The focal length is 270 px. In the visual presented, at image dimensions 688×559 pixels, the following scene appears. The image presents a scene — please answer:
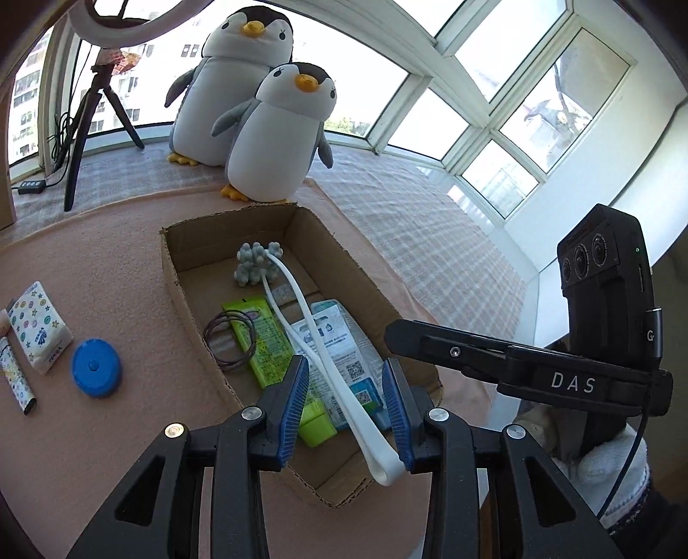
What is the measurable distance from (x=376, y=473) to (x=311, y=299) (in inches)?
7.87

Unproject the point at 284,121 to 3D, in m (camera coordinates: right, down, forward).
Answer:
(-0.074, -0.210, 0.268)

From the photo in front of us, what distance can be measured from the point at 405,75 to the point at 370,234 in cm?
60.1

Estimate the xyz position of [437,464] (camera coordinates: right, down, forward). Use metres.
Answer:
(0.027, 0.049, 0.062)

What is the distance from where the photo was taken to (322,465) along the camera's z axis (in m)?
0.195

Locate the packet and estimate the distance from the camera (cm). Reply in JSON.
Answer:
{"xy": [340, 344], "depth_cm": 23.9}

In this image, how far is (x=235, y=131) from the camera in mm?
286

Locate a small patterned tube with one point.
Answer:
(15, 379)

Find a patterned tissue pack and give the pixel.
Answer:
(39, 331)

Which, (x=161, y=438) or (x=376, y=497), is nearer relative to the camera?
(x=161, y=438)

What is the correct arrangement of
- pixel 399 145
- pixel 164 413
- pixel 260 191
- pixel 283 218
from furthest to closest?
pixel 399 145 > pixel 260 191 > pixel 283 218 > pixel 164 413

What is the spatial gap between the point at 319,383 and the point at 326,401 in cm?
1.7

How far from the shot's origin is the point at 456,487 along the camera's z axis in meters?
0.046

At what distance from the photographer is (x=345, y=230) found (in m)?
0.420

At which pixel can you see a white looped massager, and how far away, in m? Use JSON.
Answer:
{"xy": [342, 391], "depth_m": 0.180}

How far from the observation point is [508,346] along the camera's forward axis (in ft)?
0.286

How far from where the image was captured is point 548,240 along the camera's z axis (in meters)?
1.067

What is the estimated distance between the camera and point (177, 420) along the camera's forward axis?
16.3 cm

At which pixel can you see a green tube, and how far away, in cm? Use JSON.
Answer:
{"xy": [262, 342], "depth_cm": 22.4}

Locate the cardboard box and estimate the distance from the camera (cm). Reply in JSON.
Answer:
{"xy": [172, 275], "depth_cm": 16.8}

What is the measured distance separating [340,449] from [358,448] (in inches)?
0.75

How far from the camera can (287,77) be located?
229 mm

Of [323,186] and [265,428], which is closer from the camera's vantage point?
[265,428]
